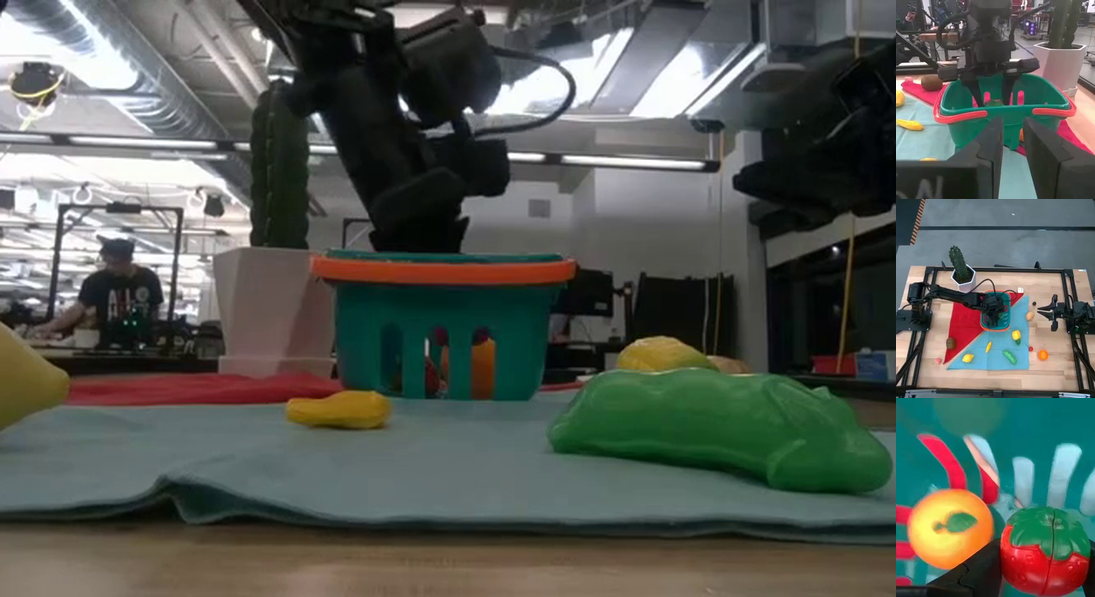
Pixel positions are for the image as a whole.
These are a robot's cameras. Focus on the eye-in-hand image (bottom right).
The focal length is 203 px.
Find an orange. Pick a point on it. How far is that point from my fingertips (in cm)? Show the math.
Where the fingertips would meet: pixel (1041, 548), depth ≈ 11.0 cm
Orange: pixel (950, 528), depth ≈ 11.5 cm
Ahead = object depth − fingertip depth = 11.5 − 11.0 = 0.5 cm
Right of the fingertips ≈ -5.2 cm
Down from the fingertips ≈ -1.0 cm
Total distance = √(ahead² + right² + down²) = √(0.5² + (-5.2)² + (-1.0)²) = 5.3 cm
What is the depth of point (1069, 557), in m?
0.081
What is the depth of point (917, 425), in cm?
10.3
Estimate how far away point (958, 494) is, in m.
0.124
